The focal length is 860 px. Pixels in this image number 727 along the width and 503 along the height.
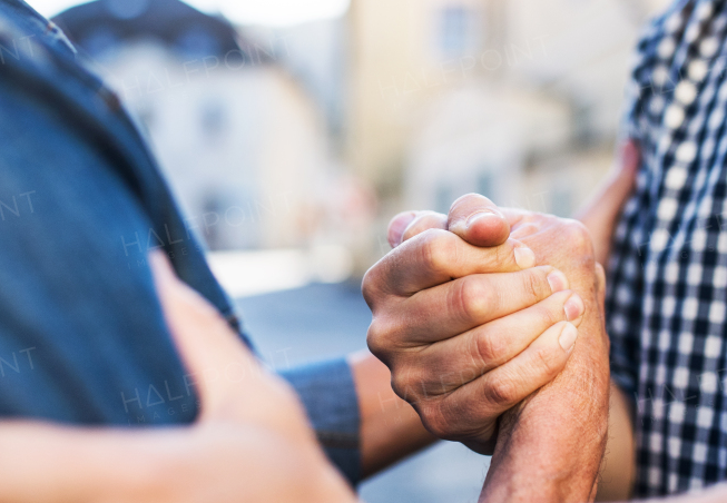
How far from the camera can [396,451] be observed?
215cm

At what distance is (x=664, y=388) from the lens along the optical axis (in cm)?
205

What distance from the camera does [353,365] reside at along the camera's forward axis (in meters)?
2.18

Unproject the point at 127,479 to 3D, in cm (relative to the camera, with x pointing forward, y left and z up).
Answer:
(59, 16, -15)

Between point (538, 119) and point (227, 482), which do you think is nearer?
point (227, 482)

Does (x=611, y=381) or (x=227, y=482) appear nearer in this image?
(x=227, y=482)

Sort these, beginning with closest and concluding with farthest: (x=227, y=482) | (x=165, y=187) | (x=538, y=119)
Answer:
(x=227, y=482) < (x=165, y=187) < (x=538, y=119)

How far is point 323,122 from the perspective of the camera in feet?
122

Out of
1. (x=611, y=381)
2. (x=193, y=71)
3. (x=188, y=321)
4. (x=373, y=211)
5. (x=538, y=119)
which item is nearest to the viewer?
(x=188, y=321)

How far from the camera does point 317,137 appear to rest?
3888 centimetres

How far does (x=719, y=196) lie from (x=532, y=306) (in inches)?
26.9

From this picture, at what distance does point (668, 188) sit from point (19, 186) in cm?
181

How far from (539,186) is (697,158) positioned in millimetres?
13715

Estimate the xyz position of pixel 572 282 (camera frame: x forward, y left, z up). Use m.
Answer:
(1.74, -0.42, -0.06)

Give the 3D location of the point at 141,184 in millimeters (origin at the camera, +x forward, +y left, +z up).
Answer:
(877, 227, 70)

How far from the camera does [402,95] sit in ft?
75.6

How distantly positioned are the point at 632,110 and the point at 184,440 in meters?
2.12

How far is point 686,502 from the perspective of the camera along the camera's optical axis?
0.86 meters

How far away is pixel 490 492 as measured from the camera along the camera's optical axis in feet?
4.89

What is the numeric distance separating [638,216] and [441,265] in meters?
0.92

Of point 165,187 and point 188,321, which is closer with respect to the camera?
point 188,321

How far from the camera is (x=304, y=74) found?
36516 mm

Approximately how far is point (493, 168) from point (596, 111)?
354 centimetres
